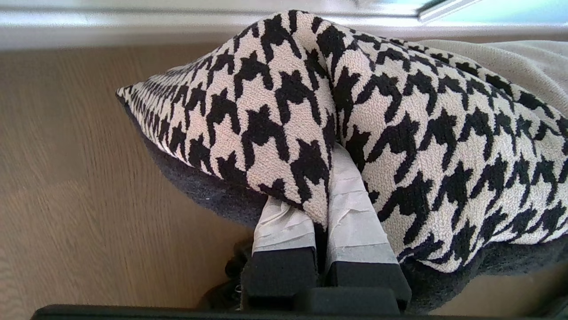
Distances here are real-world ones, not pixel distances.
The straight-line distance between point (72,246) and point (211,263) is 10.7 inches.
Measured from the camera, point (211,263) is 26.2 inches away.
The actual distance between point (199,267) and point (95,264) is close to 8.0 inches.
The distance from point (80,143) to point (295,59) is 21.3 inches.
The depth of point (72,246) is 20.4 inches.
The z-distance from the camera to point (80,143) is 20.3 inches.
